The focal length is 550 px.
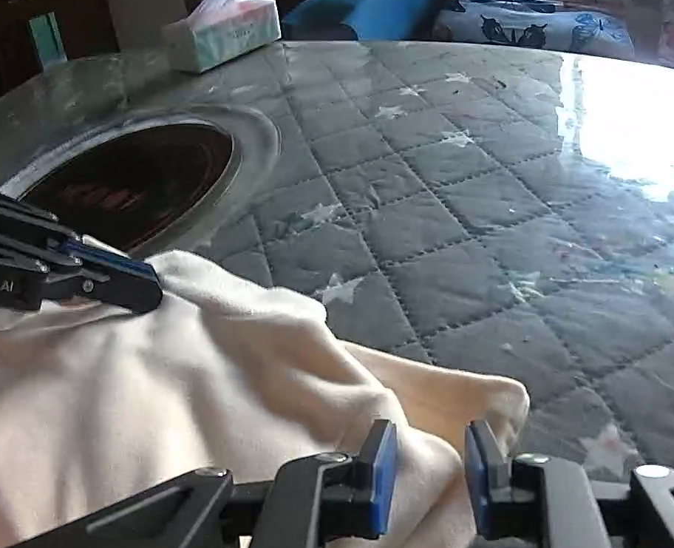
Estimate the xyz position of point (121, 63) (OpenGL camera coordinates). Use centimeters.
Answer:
(-32.5, 30.6, -72.0)

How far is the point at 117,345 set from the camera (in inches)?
8.45

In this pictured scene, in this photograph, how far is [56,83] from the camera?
73.8 centimetres

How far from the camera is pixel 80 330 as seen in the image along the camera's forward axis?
9.33 inches

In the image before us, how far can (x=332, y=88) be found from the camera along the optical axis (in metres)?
0.475

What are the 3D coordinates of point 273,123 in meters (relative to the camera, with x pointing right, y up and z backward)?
(-0.054, 0.122, -0.435)

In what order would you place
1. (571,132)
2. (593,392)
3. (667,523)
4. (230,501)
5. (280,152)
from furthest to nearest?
(280,152), (571,132), (593,392), (230,501), (667,523)

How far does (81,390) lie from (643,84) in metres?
0.475

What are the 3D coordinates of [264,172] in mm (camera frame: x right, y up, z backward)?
(-51, 69, -372)

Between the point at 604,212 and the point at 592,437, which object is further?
the point at 604,212

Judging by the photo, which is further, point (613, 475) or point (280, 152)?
point (280, 152)

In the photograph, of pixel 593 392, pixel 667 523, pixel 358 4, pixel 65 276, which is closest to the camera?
pixel 667 523

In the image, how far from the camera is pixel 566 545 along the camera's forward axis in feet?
0.198

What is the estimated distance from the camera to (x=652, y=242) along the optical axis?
0.827ft

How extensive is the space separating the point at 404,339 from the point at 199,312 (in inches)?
3.57

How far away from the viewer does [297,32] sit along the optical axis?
1325mm

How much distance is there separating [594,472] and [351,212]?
0.198 metres

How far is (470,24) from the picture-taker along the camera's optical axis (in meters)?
1.437

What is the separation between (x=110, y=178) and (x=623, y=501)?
0.439 meters

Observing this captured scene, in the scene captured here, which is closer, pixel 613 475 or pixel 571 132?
pixel 613 475

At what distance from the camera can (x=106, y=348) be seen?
8.32 inches

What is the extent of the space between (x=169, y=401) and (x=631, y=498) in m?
0.149

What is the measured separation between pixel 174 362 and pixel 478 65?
40.5 cm
